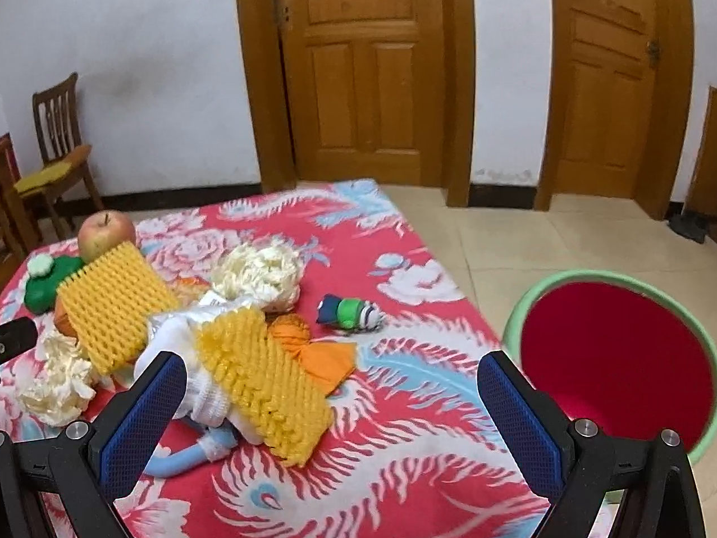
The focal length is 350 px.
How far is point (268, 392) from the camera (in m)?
0.146
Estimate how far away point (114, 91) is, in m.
1.413
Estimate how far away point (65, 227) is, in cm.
171.6
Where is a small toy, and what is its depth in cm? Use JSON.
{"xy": [353, 314], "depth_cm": 24.1}
